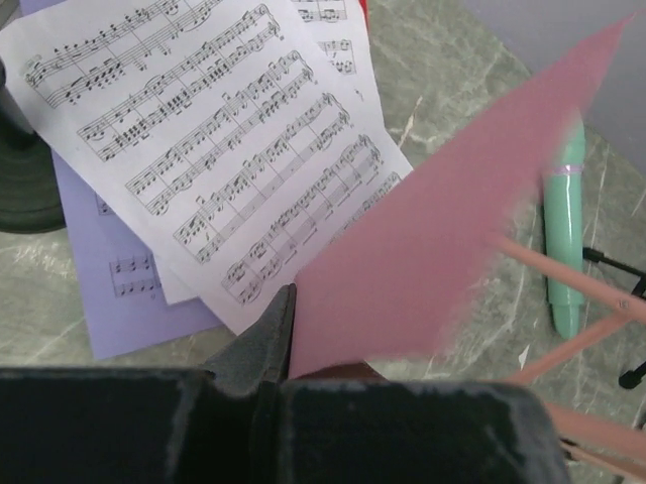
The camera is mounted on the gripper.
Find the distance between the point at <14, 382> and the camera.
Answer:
33 millimetres
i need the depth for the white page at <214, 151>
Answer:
312 millimetres
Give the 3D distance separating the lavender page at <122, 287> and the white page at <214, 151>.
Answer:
113 millimetres
